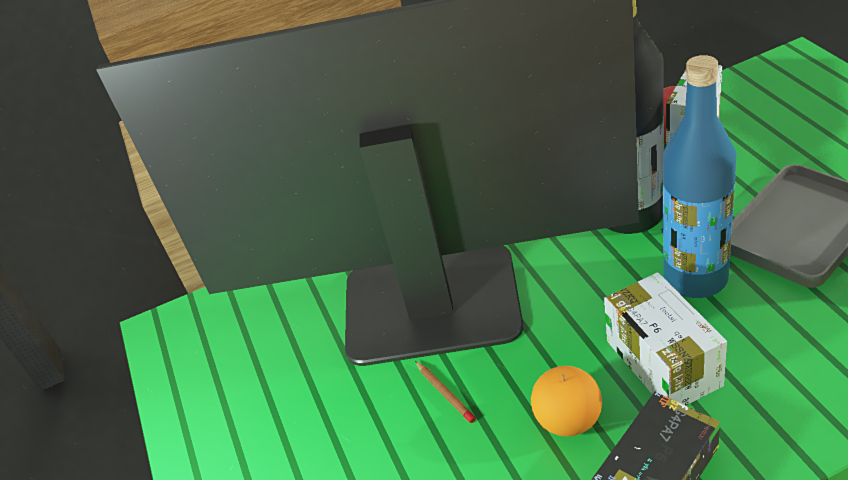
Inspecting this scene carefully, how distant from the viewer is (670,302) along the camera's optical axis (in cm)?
96.0

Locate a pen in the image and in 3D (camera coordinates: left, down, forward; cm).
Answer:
[446, 393], at (-2.6, 17.4, 101.0)

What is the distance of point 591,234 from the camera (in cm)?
116.8

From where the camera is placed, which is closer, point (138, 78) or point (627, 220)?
point (138, 78)

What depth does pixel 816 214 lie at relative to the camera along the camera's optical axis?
111.6cm

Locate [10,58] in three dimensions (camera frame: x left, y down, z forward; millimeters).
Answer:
(1821, -799, 3918)

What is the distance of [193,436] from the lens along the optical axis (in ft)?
3.424

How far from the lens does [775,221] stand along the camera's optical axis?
1120 mm

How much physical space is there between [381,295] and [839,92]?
73.0 centimetres

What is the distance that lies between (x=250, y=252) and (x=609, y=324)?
42.4 cm

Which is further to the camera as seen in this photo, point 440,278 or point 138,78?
point 440,278

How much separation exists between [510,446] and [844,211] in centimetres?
52.7

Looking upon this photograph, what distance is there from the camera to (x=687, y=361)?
901mm

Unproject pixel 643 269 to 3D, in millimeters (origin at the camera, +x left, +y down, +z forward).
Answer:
(-273, 37, 1106)

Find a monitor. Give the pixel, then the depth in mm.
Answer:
(394, 156), 932 mm

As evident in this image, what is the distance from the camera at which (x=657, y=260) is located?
111.3 cm

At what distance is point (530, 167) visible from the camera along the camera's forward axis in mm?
983

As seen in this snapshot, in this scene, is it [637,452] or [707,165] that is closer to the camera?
[637,452]
